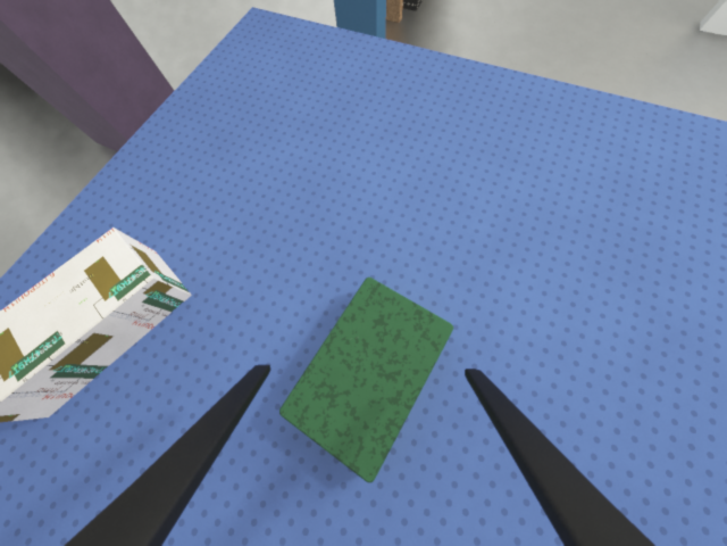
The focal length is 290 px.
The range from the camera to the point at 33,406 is 179 mm.
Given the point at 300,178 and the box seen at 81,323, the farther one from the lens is the point at 300,178.
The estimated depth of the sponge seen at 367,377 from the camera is 169 mm.
